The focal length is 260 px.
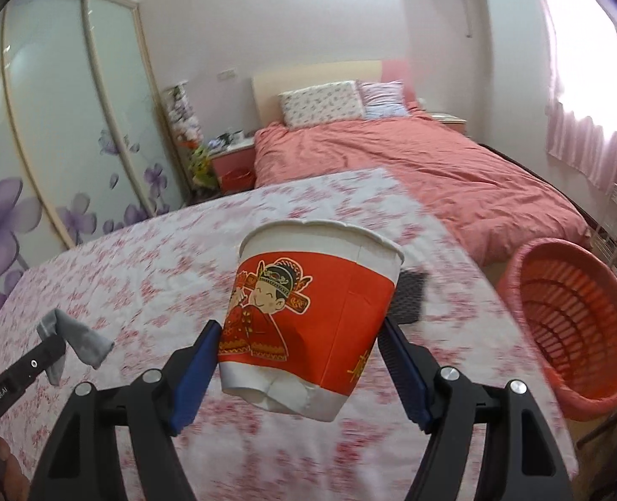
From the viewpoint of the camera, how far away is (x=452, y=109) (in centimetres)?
229.4

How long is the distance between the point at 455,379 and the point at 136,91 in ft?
7.98

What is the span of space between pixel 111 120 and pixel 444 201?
194.1 centimetres

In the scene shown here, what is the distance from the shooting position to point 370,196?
1.371 ft

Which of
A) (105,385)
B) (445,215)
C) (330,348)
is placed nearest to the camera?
(330,348)

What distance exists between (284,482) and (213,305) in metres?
0.20

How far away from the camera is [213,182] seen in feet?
7.46

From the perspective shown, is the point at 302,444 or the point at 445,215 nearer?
the point at 302,444

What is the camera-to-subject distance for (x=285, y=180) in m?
1.20

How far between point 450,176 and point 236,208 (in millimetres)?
1007

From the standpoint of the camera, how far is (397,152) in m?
1.33

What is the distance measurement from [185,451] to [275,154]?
63.15 inches

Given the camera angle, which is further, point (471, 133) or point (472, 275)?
point (471, 133)

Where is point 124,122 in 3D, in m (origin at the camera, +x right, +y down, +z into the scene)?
(-1.299, -0.930, 1.343)

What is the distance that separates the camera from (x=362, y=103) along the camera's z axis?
6.530ft

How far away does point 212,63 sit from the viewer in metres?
1.79

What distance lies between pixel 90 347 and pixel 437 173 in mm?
1283

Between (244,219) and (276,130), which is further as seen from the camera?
(276,130)

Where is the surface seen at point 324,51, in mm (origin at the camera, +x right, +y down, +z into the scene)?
(156, -1831, 1876)

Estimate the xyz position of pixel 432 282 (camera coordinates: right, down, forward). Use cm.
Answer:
(13.4, 3.3, 25.7)

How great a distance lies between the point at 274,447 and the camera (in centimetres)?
15.2

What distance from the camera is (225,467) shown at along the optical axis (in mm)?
139

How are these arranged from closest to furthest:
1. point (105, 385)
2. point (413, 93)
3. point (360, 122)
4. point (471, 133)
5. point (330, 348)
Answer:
point (330, 348)
point (105, 385)
point (360, 122)
point (413, 93)
point (471, 133)
